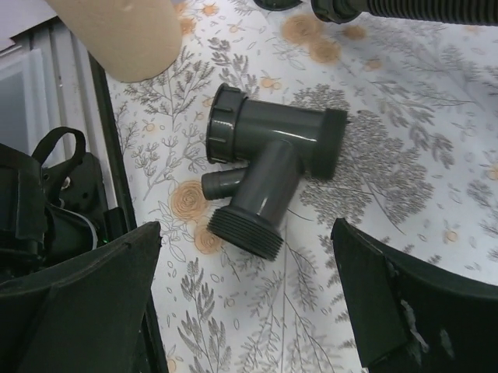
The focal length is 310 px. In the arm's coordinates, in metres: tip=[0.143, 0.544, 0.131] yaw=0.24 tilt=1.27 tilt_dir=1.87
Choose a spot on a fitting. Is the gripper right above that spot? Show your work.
Fitting: at (247, 223)
Where the gripper would land: (265, 255)
Gap right in the picture: about -0.012 m
Gap up in the picture: about 0.020 m
Picture right, in the arm's axes = (cos(yaw), sin(yaw)) = (cos(0.24), sin(0.24)) = (0.971, 0.238)
Picture up, in the arm's axes = (-sin(yaw), cos(yaw)) = (-0.238, 0.971)
Move = gap right * picture right + gap up * picture up = -0.012 * (0.971, 0.238) + 0.020 * (-0.238, 0.971) = (-0.016, 0.017) m
New position = tip + move = (0.143, 0.544) + (-0.016, 0.017) = (0.127, 0.561) m
Distance to move = sqrt((-0.016)^2 + 0.017^2) = 0.023 m
Lined up (within 0.02 m)? 0.023 >= 0.02, so no
